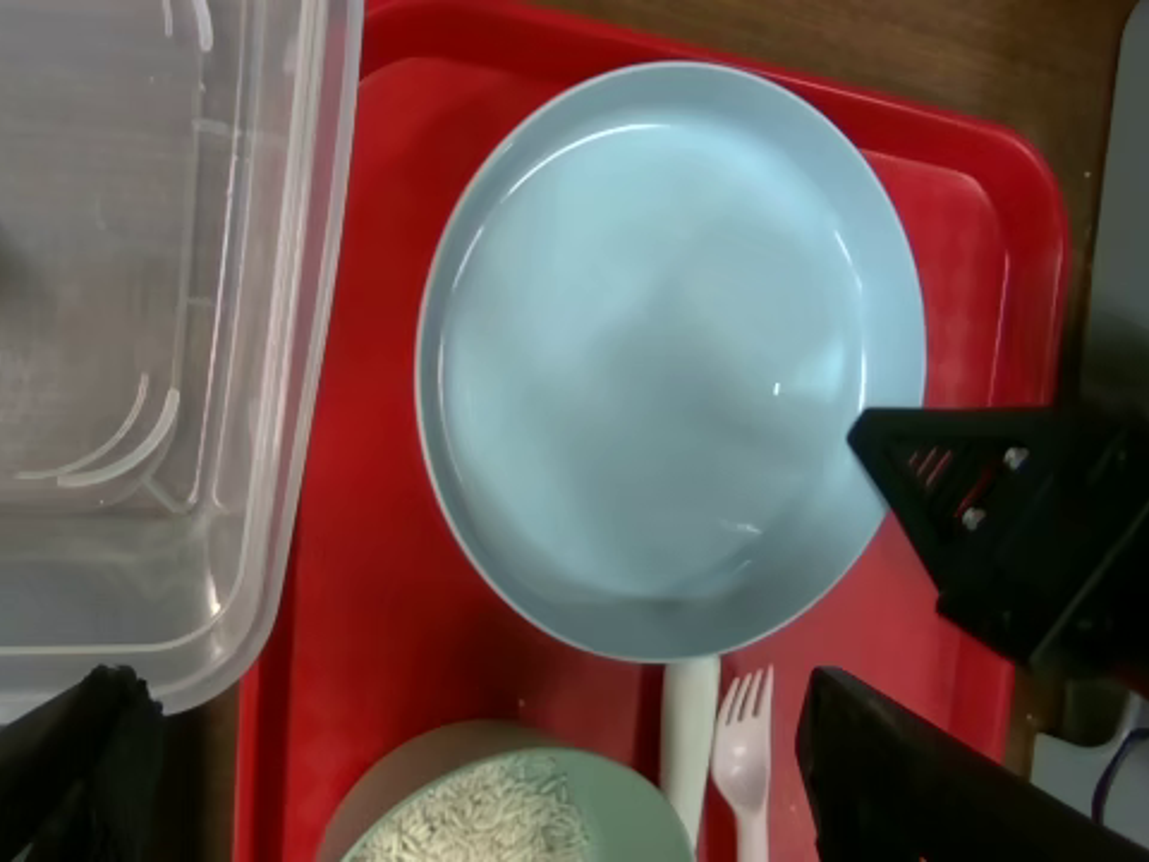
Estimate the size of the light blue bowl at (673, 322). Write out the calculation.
True size ≈ 17.5 cm
Edge pixels: (573, 642), (760, 80)
Size in pixels = √((760 − 573)² + (642 − 80)²) = 592 px
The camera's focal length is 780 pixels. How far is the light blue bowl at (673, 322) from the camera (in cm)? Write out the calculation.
Depth = focal length × true size ÷ size in pixels = 780 × 17.5 ÷ 592 = 23.1 cm
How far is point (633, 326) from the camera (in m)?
0.250
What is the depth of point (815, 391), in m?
0.271
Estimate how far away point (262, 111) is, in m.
0.209
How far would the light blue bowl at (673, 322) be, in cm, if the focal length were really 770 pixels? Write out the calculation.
Depth = focal length × true size ÷ size in pixels = 770 × 17.5 ÷ 592 = 22.8 cm
